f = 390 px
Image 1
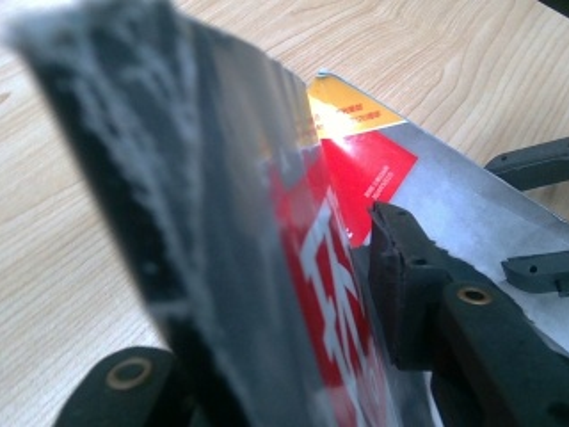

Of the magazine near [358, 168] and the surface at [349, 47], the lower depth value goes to the magazine near [358, 168].
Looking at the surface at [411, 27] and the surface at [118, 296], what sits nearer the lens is the surface at [118, 296].
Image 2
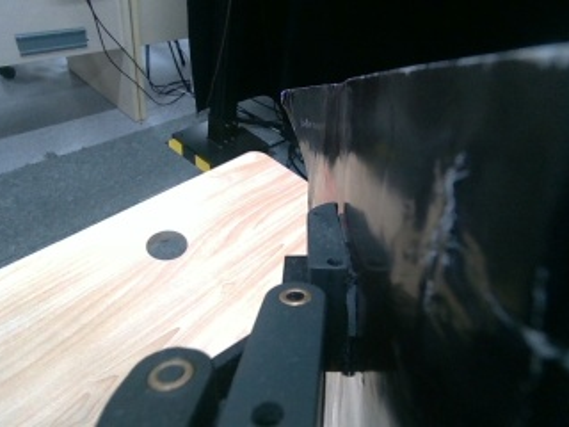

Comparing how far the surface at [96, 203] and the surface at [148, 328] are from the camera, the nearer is the surface at [148, 328].
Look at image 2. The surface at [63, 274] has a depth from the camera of 0.44m.
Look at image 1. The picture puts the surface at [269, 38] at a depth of 0.23m.
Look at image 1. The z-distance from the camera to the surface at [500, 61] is 0.24m.
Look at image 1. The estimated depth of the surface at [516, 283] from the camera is 0.15m.
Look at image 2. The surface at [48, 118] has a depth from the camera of 1.65m.
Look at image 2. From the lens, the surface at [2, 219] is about 1.23m away.
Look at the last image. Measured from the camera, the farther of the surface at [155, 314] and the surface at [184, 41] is the surface at [184, 41].
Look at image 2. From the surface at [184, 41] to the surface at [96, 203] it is 1.11m.
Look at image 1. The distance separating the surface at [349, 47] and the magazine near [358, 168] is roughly 0.09m.
